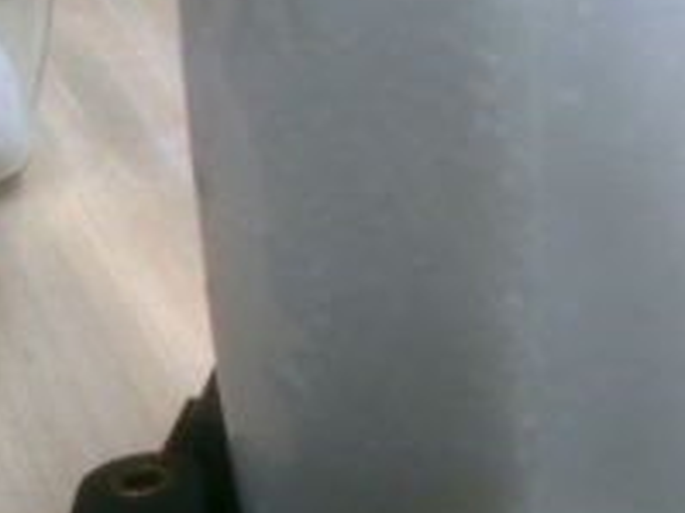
depth from camera for the spot at x=1, y=370
Use centimetres. No need to be exact.
16
Depth reading at the spot at x=559, y=232, in centimetres? No need to be exact.
5
What distance separates the spot at x=15, y=32 from the camera, in centimetres? No need to be exact.
18
Range to the spot at x=101, y=29, in centimetres? No need to be exact.
29
Between the spot at x=53, y=94 and the spot at x=335, y=94, which is at greater depth?
spot at x=53, y=94
Depth reading at the spot at x=583, y=135, in centimetres? No need to be exact.
5
